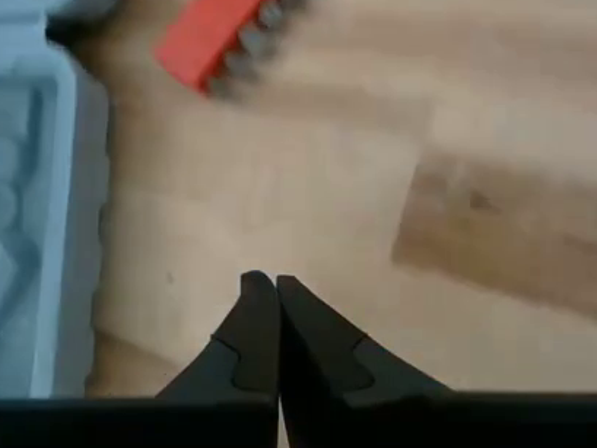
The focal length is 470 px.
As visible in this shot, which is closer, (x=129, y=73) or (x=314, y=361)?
(x=314, y=361)

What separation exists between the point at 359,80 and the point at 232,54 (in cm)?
3.6

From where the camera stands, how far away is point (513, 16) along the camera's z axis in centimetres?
11.6

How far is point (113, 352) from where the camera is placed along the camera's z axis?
0.146 metres

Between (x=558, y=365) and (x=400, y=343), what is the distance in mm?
34

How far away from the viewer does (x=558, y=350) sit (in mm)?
115

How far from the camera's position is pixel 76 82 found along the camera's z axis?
0.406ft

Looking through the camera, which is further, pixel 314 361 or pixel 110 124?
pixel 110 124

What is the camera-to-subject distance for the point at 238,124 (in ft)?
0.436

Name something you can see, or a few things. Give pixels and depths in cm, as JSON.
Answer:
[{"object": "red bit holder", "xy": [244, 21], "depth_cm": 12.4}]

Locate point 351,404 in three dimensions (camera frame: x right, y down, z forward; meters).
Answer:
(0.006, 0.022, 0.059)

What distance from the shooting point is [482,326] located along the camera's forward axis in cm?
11.9

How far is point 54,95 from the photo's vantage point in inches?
5.43

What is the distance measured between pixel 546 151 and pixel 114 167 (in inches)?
4.61

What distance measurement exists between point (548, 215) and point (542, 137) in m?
0.018

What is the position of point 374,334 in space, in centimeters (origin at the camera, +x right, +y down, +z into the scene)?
(1.9, 2.8, 12.5)

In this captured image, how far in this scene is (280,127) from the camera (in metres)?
0.130
